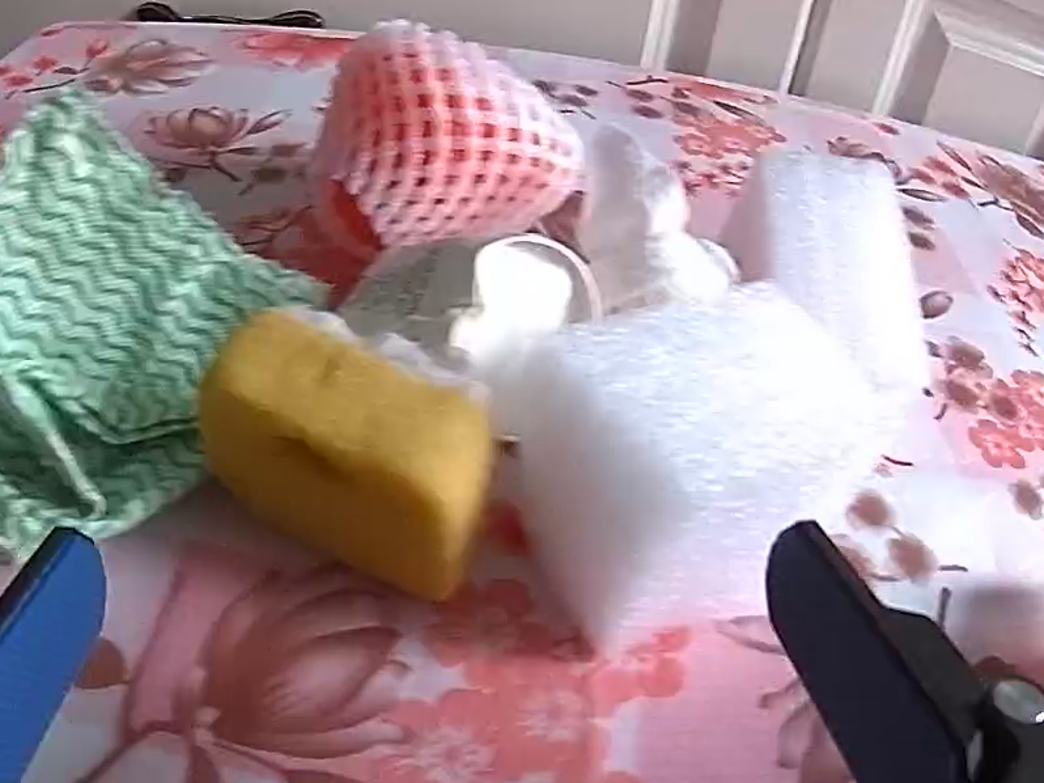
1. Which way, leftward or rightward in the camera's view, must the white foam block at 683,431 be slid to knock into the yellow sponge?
leftward
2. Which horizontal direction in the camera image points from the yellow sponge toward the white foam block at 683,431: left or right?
right
